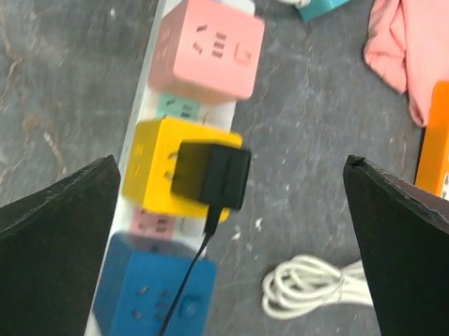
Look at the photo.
Along the approach vector, what's the offset from the TCP to the pink cube at (x=205, y=64)?
0.114 m

Along the approach vector, what's the offset from the TCP to the short orange power strip at (x=445, y=156)?
0.178 m

Side offset from my fingertips to the short orange power strip at (x=445, y=156)?
0.243 m to the right

Does the pink cube at (x=205, y=64) appear on the left or right relative to the tool tip?
Left

